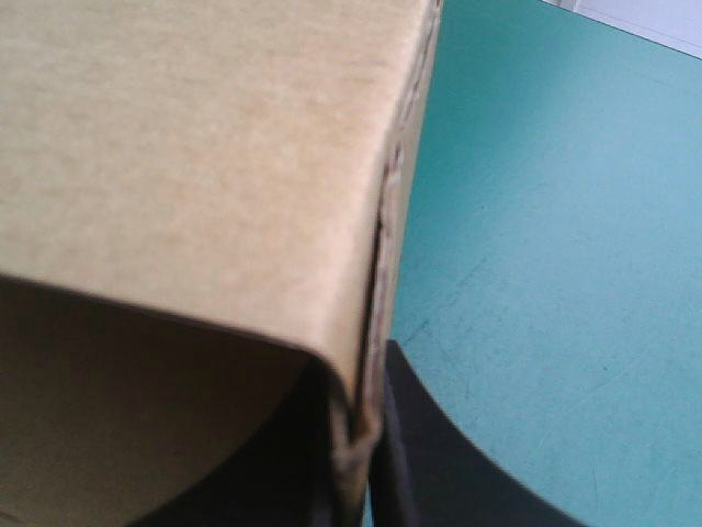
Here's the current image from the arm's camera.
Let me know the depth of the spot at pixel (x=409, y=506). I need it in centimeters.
Maybe 6.3 centimeters.

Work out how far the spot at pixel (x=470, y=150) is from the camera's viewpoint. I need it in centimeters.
Approximately 35.4 centimeters.

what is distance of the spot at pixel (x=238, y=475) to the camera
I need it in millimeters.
Somewhere near 70 millimeters.

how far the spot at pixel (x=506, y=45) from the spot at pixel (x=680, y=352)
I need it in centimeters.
Estimated: 26.5 centimeters.

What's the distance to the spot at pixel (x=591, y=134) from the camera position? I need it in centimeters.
Somewhere near 37.1 centimeters.

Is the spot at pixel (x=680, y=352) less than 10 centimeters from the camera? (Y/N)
N.

